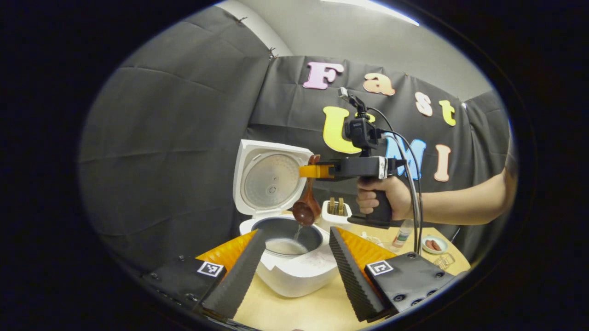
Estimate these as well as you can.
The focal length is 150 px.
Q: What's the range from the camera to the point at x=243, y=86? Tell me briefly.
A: About 801mm from the camera.
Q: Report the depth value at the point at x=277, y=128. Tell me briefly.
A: Maybe 952mm.
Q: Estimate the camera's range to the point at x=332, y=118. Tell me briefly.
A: 892mm.
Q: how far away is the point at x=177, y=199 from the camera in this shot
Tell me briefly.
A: About 555mm from the camera.
